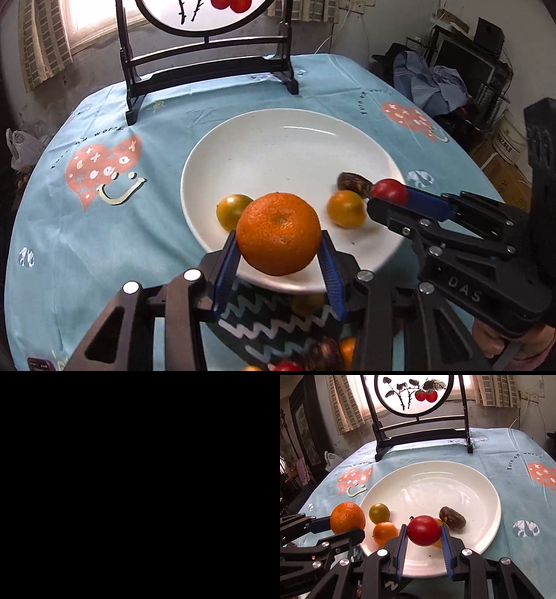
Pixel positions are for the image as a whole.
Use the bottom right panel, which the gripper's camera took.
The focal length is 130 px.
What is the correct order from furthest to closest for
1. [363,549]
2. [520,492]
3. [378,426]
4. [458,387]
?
[458,387], [378,426], [520,492], [363,549]

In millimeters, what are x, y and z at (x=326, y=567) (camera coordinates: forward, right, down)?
(63, -68, 56)

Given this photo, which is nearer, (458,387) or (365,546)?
(365,546)

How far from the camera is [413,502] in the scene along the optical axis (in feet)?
0.85

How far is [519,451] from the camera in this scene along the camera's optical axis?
1.010ft

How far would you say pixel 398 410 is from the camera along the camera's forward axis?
432 millimetres

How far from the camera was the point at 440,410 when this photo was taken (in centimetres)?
90.8

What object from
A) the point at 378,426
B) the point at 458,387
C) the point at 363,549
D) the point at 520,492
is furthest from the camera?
the point at 458,387

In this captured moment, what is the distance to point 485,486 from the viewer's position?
218 mm

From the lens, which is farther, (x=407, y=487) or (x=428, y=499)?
(x=407, y=487)

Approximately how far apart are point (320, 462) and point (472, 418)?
174.0cm

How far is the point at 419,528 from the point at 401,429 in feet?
3.69

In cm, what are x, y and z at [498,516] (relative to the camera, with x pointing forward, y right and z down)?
(15.8, 11.5, 4.1)

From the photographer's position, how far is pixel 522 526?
14.6 centimetres

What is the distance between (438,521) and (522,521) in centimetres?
14.0

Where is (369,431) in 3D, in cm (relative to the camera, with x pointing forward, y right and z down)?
(117.3, -49.1, -56.2)

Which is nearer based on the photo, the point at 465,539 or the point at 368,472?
the point at 465,539

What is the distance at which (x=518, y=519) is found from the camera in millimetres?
158

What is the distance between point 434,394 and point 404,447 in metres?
0.25

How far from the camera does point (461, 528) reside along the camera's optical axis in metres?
0.17

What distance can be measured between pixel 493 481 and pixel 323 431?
1783 millimetres

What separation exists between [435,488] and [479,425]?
3.001 feet

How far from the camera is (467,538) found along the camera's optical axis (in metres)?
0.17
